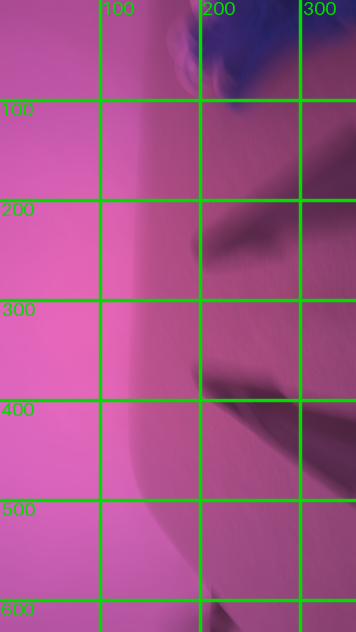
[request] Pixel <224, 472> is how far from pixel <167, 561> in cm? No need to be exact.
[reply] ~63 cm
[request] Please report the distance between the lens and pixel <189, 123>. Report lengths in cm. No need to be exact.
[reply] ~30 cm
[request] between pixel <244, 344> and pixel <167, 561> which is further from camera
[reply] pixel <167, 561>
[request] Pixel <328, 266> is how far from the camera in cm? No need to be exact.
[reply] ~18 cm
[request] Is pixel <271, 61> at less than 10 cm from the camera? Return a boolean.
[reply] false
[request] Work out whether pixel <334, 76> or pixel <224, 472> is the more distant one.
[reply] pixel <224, 472>
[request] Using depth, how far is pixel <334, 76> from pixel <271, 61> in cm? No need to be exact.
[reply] ~6 cm
